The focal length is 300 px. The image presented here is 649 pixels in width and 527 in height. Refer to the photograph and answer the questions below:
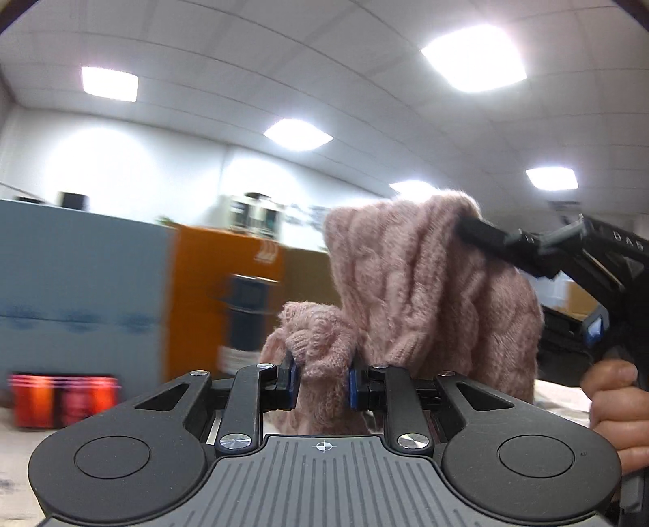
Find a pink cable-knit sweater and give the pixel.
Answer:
[426,284]

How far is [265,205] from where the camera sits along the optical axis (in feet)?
12.069

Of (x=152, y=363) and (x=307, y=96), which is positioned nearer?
(x=152, y=363)

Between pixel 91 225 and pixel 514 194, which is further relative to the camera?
pixel 514 194

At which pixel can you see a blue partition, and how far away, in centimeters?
(81, 284), 29.7 centimeters

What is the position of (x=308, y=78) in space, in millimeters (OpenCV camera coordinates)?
(-146, -1723, 2176)

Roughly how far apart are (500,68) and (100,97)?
151.83 inches

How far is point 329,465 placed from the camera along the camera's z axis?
54 mm

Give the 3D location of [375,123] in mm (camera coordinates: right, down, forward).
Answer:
(524, -1633, 2847)

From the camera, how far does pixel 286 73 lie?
6.990 ft

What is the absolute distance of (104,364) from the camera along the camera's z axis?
32.2 centimetres

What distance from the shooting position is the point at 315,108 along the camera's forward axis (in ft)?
8.789

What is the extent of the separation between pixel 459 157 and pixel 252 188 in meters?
2.704

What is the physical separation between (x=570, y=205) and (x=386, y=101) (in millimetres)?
3491

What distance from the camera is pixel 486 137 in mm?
2573

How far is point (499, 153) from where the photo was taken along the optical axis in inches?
111.07

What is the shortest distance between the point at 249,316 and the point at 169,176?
11.644ft

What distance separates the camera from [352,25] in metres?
1.474

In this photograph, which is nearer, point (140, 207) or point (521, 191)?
point (140, 207)

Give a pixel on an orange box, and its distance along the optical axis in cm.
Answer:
(219, 292), 48.1 cm
